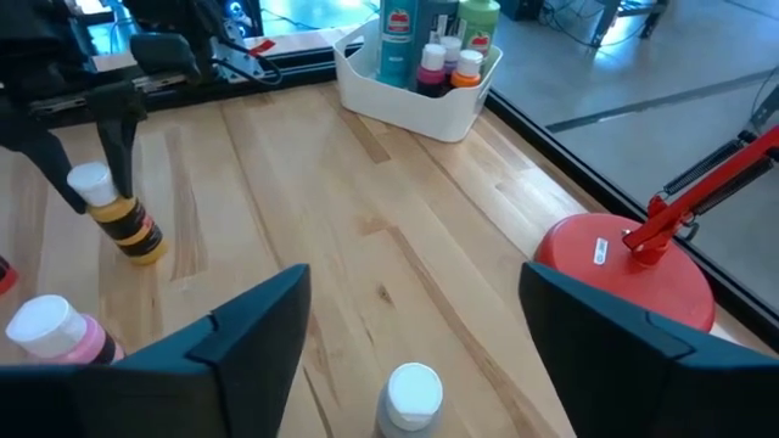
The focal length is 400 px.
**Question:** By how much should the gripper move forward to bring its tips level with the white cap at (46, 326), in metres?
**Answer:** Along the tool axis, the white cap at (46, 326) sits beyond the tool tip by 0.070 m.

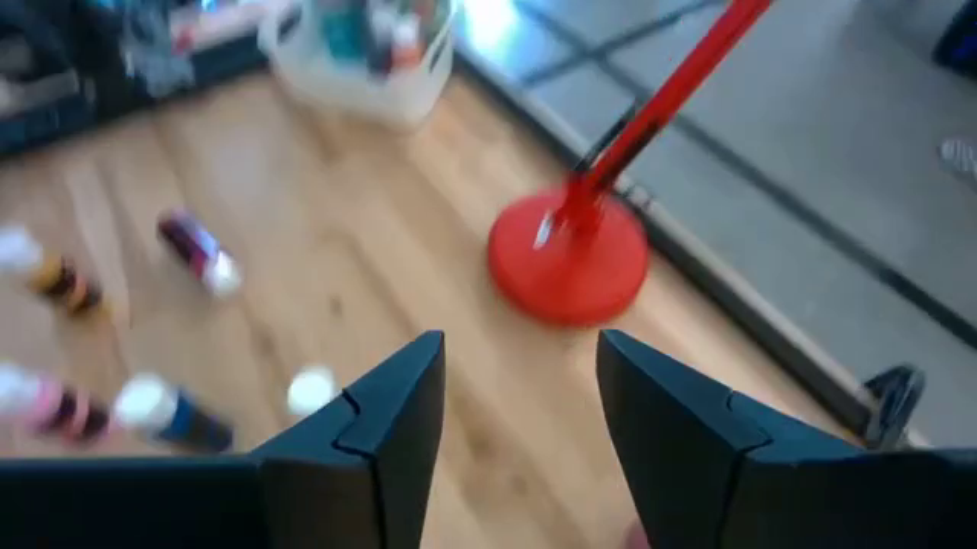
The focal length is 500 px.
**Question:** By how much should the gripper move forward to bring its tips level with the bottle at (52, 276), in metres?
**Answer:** Along the tool axis, the bottle at (52, 276) sits beyond the tool tip by 0.263 m.

